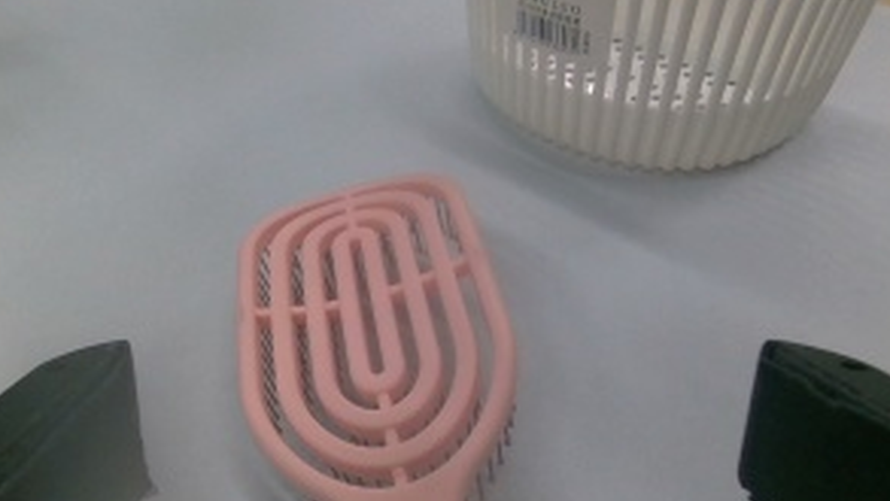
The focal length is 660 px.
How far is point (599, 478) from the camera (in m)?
0.180
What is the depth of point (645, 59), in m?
0.218
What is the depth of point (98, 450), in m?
0.078
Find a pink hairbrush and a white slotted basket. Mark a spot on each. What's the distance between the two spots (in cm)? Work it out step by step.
Pink hairbrush: pixel (375, 329), depth ≈ 18.5 cm
White slotted basket: pixel (657, 62), depth ≈ 22.0 cm
Difference across the image ≈ 13.0 cm
Depth difference = 22.0 − 18.5 = 3.5 cm
Straight-line distance = √(difference across the image² + depth difference²) = √(13.0² + 3.5²) = 13.5 cm
